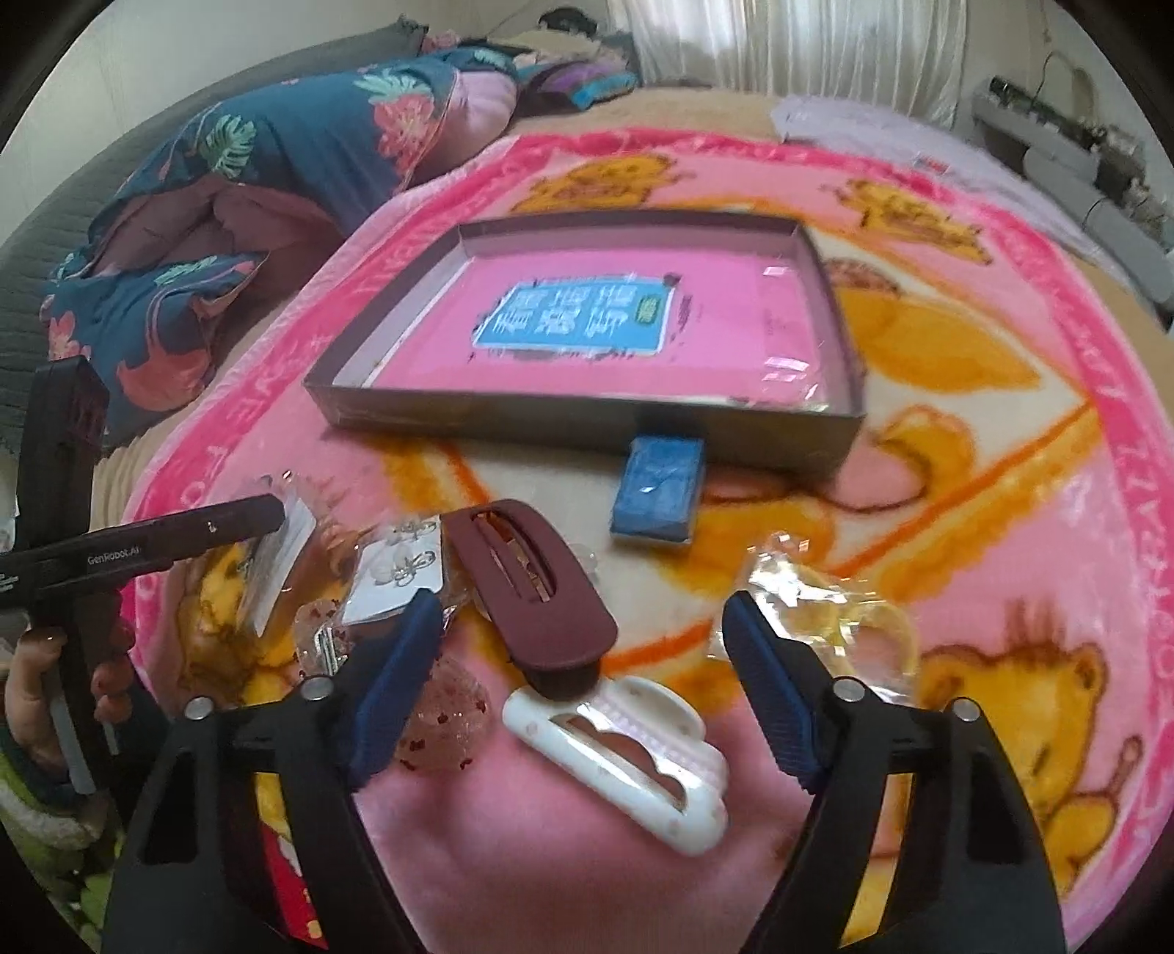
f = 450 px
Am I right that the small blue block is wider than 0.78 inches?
yep
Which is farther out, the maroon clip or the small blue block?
the small blue block
